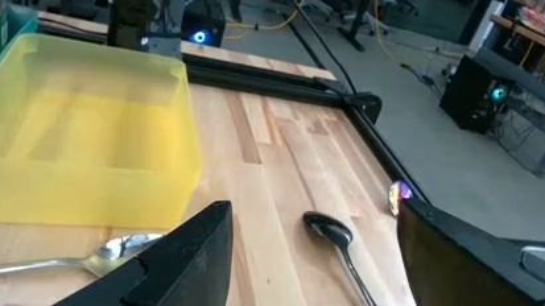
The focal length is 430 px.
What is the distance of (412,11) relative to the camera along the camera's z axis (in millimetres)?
5141

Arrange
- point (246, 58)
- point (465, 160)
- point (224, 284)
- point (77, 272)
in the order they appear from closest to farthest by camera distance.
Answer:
1. point (224, 284)
2. point (77, 272)
3. point (246, 58)
4. point (465, 160)

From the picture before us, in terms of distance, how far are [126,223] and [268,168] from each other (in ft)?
0.66

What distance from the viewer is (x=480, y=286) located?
0.249 feet

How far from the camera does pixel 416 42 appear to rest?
5271 millimetres

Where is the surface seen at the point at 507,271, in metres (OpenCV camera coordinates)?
(0.039, 0.019, 0.070)

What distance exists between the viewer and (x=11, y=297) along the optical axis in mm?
299

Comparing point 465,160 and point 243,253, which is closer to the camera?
point 243,253

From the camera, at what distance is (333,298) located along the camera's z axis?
37.7 centimetres

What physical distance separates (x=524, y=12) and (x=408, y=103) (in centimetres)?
112.5

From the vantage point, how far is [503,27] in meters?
3.37

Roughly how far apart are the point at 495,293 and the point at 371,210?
449 mm

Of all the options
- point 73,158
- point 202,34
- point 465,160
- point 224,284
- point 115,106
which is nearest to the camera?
point 224,284

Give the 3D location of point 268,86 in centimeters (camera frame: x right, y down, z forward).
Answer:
(-0.6, -11.1, 71.8)

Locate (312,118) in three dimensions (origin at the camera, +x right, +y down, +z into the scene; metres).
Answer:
(0.064, -0.056, 0.695)

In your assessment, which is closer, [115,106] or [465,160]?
[115,106]

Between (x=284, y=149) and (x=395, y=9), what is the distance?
5.08m

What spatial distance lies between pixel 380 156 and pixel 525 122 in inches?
138.15

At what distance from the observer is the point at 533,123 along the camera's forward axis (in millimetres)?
3291

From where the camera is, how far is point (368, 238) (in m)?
0.46

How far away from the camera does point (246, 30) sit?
380.0 cm

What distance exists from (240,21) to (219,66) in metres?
3.44
